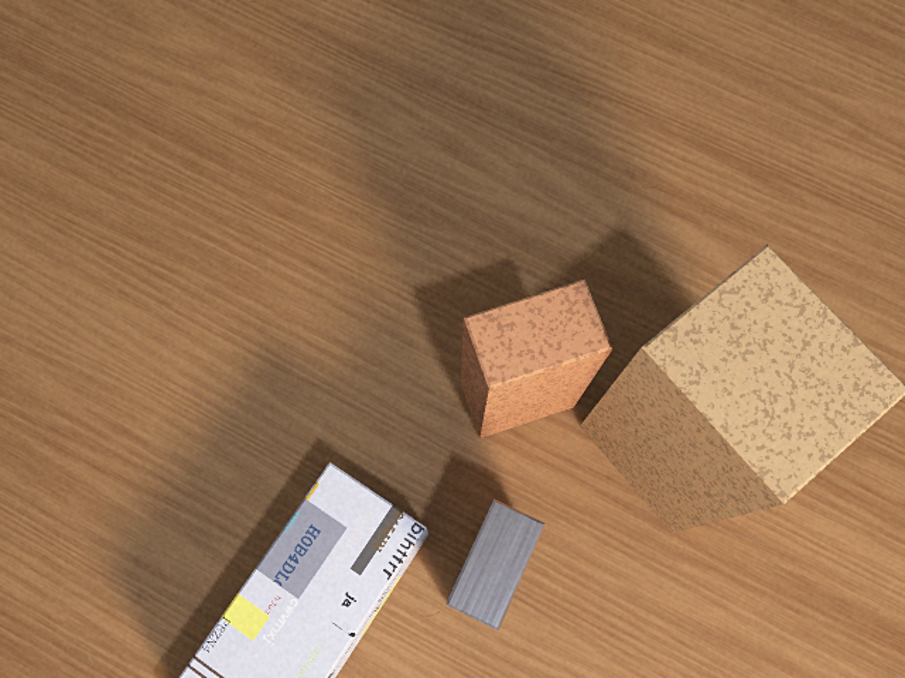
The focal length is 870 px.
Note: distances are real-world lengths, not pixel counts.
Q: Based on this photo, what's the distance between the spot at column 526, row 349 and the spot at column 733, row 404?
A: 6.2 cm.
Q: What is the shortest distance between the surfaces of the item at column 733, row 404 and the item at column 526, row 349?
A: 0.7 cm.
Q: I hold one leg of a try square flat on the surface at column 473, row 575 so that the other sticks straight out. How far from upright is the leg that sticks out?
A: 0°.
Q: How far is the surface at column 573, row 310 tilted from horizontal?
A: 0°.
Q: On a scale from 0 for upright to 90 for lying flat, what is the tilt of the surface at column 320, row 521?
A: 90°.
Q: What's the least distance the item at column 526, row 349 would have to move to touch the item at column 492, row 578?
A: 3.0 cm.
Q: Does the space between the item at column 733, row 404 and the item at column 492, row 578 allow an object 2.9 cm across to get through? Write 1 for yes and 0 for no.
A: 1
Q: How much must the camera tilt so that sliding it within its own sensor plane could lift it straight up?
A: 74°.
